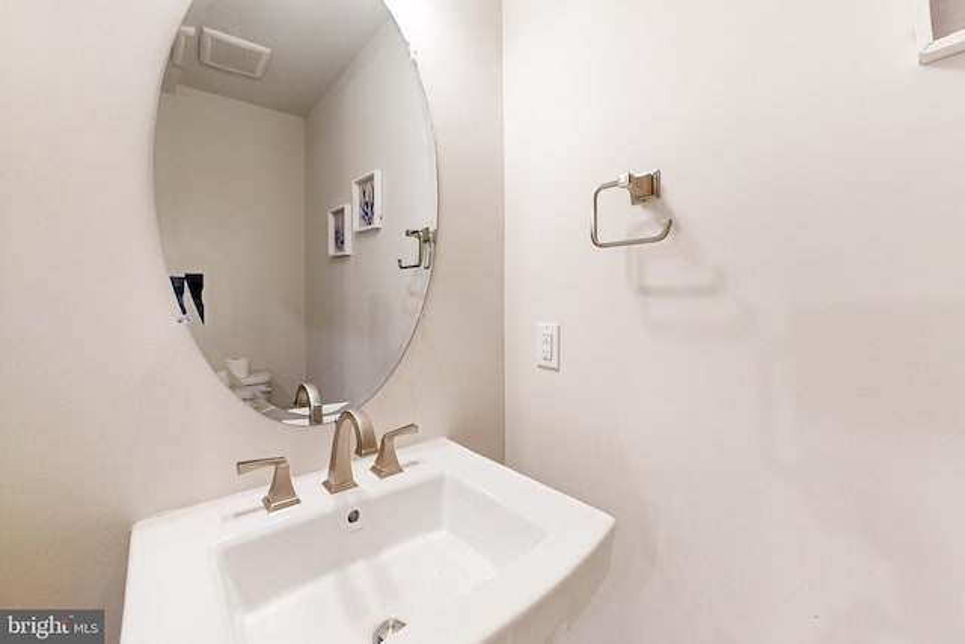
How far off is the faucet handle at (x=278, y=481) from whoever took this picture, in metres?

About 0.799 metres

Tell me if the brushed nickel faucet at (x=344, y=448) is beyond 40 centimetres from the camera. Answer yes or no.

Yes

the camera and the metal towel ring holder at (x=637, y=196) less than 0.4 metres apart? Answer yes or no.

No

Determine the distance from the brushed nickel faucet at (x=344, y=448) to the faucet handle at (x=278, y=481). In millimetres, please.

About 114 millimetres

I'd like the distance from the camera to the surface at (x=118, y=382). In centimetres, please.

About 73.6 centimetres

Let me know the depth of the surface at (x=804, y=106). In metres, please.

About 0.719 metres

